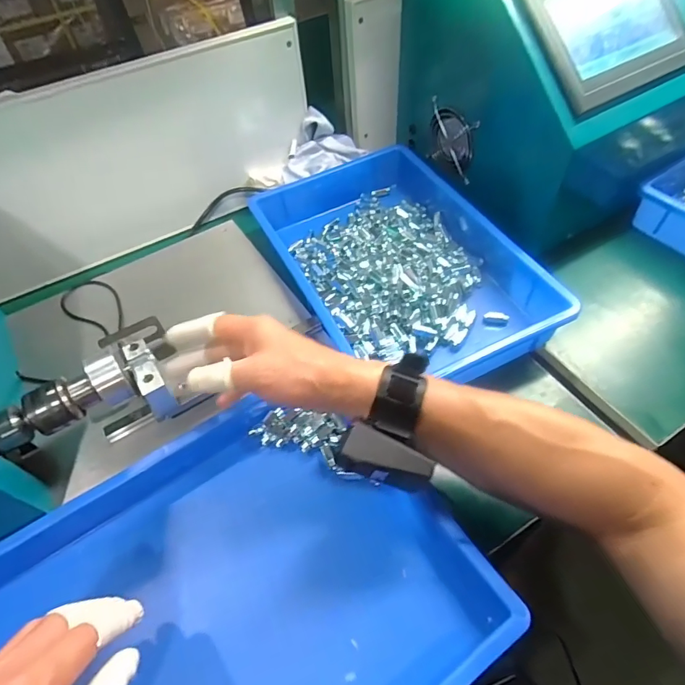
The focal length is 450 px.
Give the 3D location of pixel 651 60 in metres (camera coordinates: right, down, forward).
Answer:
(0.328, -0.298, 0.479)

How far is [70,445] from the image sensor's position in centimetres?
44.4

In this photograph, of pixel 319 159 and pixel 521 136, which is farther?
pixel 319 159

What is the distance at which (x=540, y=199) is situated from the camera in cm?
52.2

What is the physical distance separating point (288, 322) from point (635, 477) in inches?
14.16

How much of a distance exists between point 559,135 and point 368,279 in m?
0.243

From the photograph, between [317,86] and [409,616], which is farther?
[317,86]

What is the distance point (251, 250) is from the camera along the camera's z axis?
0.597 meters

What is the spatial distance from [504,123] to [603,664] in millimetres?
1025

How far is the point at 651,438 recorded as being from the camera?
0.440 meters

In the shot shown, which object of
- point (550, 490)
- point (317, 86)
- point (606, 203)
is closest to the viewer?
point (550, 490)

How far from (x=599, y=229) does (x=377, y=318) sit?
13.26 inches

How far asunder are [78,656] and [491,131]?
0.619 meters

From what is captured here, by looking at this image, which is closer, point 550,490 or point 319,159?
point 550,490

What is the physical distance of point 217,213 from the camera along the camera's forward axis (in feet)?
2.173

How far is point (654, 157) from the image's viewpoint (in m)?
0.669

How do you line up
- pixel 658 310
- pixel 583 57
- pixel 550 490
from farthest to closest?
pixel 658 310 → pixel 583 57 → pixel 550 490

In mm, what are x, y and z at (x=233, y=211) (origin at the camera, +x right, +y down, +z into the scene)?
(-161, -193, 670)

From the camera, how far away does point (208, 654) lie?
0.351m

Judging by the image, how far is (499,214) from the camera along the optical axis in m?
0.577

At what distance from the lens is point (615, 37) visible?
0.469m

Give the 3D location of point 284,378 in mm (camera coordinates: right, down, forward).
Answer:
(-44, 27, 338)

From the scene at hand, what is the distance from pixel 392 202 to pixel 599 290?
11.81 inches
